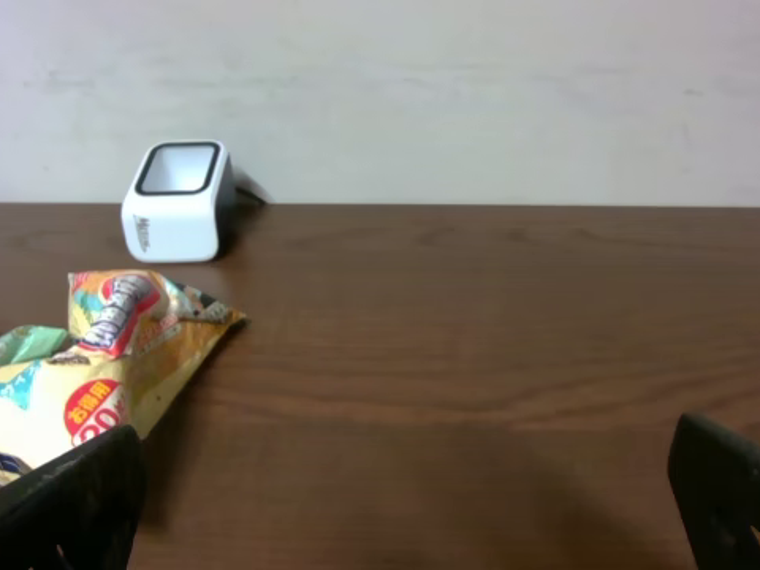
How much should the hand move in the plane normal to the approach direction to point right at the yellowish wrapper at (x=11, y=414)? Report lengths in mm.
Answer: The alignment correction needed for the yellowish wrapper at (x=11, y=414) in the gripper's frame is 173 millimetres left and 76 millimetres down.
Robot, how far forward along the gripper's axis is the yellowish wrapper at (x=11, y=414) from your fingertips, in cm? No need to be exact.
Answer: Around 11 centimetres to go.
